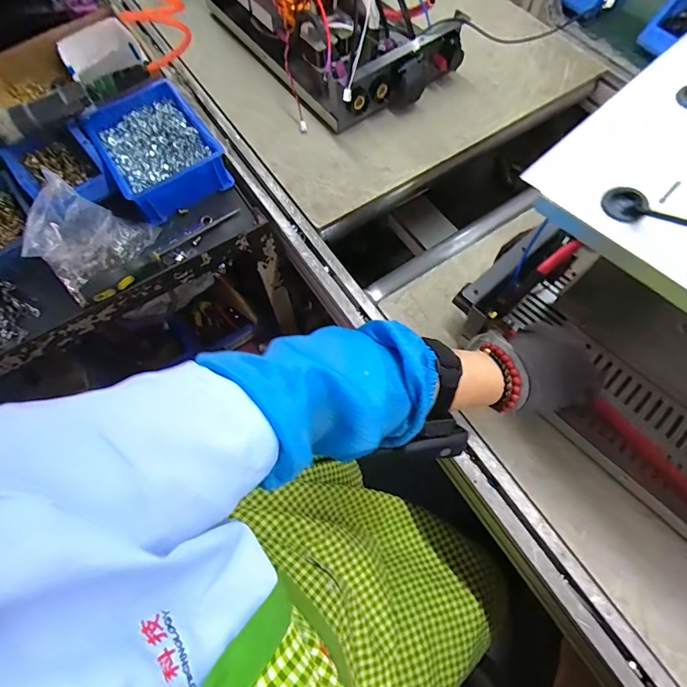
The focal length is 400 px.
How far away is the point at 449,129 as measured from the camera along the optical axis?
65.9 centimetres

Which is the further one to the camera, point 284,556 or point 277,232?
point 277,232

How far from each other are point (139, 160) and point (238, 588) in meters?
0.601

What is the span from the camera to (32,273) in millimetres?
539

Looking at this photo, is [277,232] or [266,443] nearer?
[266,443]

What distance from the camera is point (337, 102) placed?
2.013 ft

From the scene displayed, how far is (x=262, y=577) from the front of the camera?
246 mm

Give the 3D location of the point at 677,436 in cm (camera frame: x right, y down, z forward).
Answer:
(37.4, 10.4, 45.3)

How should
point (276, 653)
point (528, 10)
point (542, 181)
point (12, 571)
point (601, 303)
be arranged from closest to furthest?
point (12, 571), point (276, 653), point (542, 181), point (601, 303), point (528, 10)

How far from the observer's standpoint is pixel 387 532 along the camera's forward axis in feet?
1.981

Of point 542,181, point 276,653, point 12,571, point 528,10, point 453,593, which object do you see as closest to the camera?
point 12,571

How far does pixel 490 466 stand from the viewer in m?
0.455

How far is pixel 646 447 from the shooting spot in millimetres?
447

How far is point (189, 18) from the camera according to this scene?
0.769m

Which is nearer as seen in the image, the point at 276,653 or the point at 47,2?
the point at 276,653

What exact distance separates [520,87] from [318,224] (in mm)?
431

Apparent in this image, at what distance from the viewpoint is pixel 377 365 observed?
325 millimetres

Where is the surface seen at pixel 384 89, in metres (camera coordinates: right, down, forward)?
(0.064, -0.399, 0.633)

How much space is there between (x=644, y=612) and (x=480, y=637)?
21.4 centimetres

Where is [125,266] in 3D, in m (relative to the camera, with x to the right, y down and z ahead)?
(-0.304, -0.108, 0.562)

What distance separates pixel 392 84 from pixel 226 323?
585 mm

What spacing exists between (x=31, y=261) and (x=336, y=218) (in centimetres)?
41.0

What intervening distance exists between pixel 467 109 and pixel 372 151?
0.584 ft
